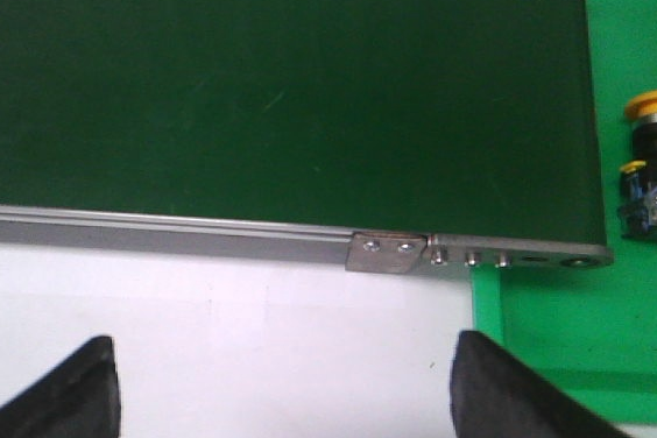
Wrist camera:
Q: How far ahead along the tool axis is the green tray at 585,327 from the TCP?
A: around 0.169 m
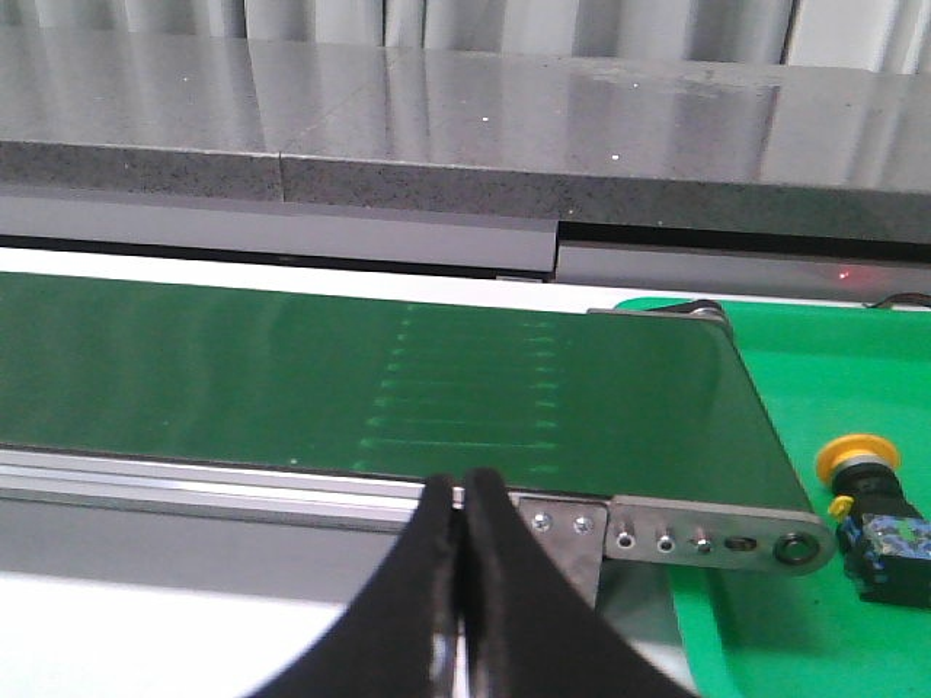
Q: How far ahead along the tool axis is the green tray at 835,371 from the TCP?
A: around 0.339 m
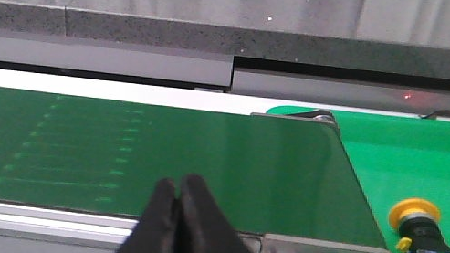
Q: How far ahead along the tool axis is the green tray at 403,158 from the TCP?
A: around 0.330 m
